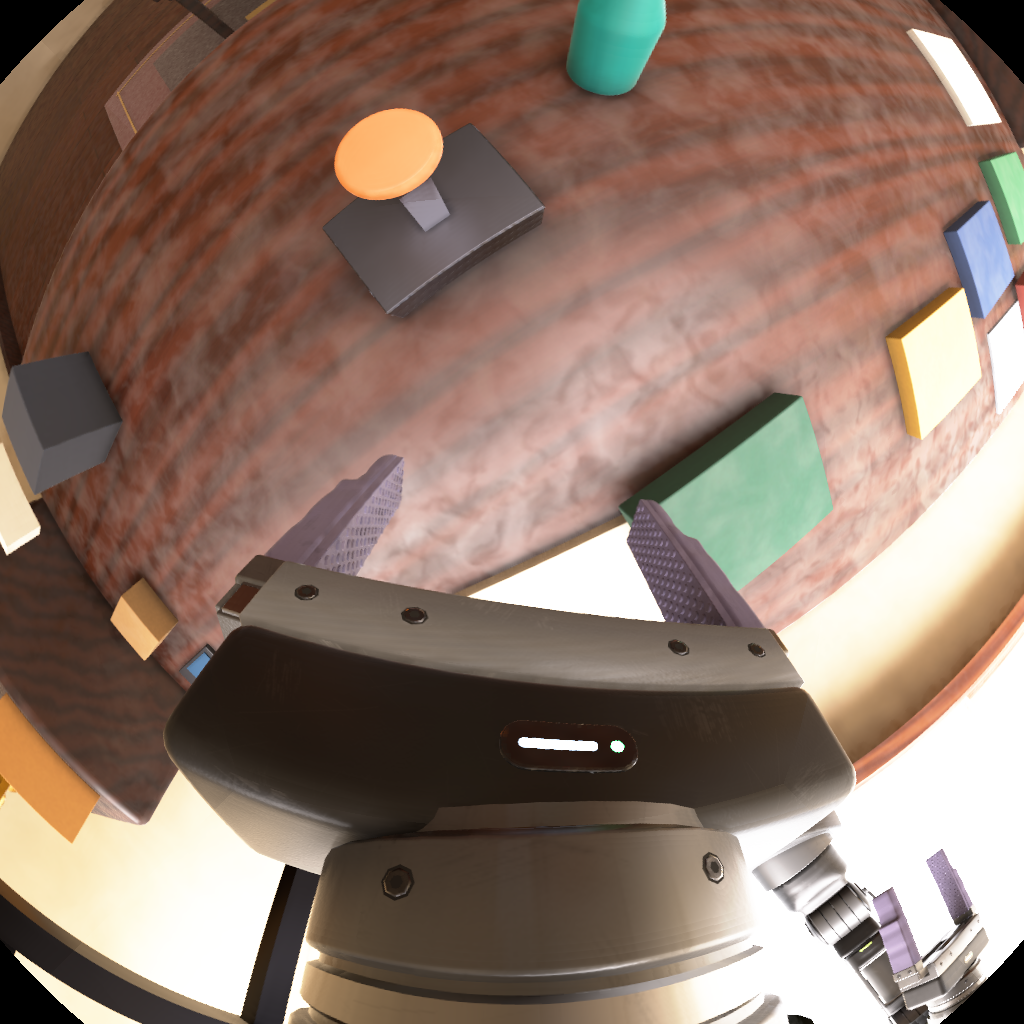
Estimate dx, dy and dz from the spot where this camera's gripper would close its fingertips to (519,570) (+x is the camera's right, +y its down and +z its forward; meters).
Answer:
(0.003, 0.055, 0.158)

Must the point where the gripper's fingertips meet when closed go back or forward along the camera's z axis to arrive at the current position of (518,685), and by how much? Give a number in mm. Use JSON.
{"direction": "back", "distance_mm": 129}

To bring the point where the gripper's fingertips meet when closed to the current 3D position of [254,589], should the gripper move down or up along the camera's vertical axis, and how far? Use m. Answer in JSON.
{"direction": "down", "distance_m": 0.022}

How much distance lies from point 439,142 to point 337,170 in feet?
0.16

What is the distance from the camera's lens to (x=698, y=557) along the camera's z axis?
0.440 feet

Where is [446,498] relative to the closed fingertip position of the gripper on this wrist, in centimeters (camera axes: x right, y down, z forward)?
(-5.9, -0.6, 14.8)

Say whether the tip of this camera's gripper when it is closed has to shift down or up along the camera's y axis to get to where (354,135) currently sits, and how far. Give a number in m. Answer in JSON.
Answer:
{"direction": "up", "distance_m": 0.169}

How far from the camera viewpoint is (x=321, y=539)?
4.00 inches

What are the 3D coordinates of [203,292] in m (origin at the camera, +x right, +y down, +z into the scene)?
(-0.286, -0.204, 0.256)

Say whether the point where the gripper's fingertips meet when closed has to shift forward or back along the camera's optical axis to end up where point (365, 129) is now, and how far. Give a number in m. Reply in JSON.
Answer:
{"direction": "back", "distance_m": 0.069}

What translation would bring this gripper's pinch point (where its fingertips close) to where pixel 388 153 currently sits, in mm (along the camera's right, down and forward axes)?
(-59, -155, -63)

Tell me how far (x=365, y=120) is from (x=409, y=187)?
0.159ft

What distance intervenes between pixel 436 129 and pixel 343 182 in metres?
0.05

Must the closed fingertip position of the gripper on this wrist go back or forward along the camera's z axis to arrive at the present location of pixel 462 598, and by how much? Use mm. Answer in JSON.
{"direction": "back", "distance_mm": 111}

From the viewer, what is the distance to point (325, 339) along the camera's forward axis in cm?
28.1

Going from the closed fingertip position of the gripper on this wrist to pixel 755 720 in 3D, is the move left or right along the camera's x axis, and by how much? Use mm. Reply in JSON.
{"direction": "right", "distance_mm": 37}

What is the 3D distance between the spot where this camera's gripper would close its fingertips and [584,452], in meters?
0.15

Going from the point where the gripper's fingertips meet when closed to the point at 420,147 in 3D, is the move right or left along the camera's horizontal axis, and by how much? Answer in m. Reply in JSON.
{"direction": "left", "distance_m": 0.044}

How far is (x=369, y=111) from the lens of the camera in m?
0.20

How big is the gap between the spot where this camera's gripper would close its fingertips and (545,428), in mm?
140
